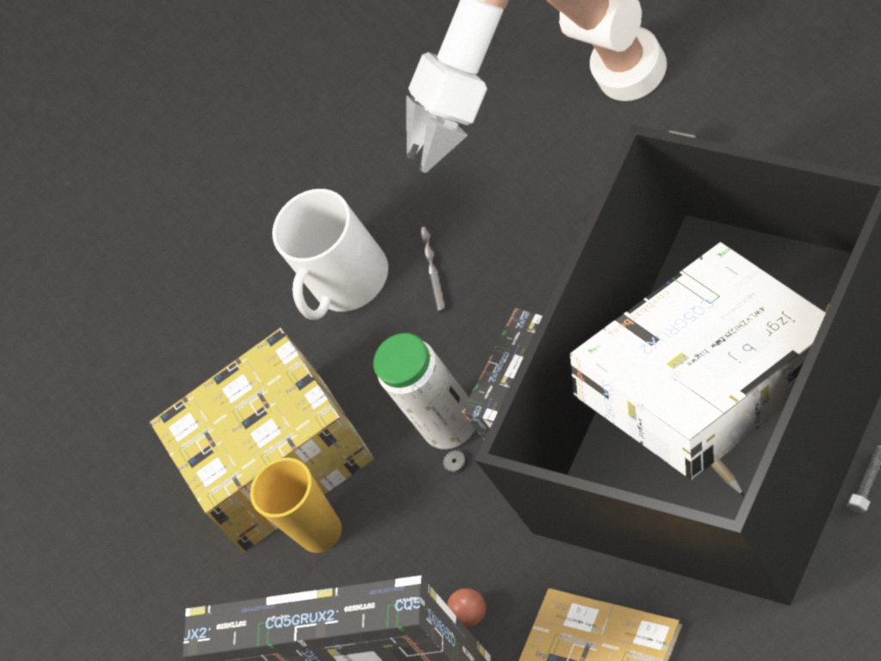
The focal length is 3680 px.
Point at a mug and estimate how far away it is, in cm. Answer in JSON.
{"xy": [329, 253], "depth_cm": 392.9}
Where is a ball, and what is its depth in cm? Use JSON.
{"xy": [467, 606], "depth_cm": 374.1}
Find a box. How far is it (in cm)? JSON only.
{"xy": [258, 432], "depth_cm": 386.2}
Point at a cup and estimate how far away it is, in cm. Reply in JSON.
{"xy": [296, 504], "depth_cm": 388.2}
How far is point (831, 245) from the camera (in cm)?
382.4
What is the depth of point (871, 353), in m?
3.684
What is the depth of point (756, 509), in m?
3.533
